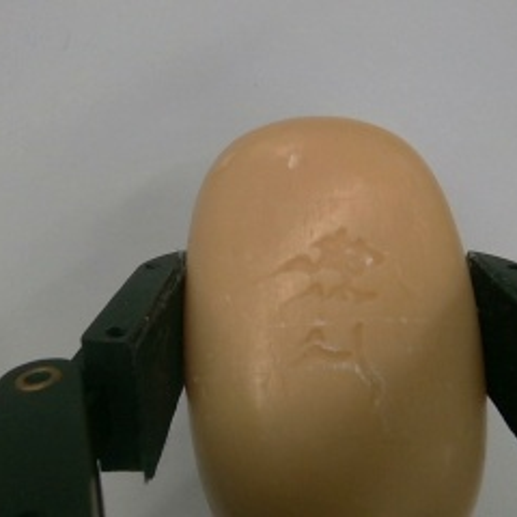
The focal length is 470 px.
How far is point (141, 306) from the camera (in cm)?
7.6
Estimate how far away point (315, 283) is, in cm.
8.0
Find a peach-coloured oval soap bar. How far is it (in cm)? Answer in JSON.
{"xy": [337, 375], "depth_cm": 7.6}
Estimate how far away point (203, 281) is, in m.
0.086
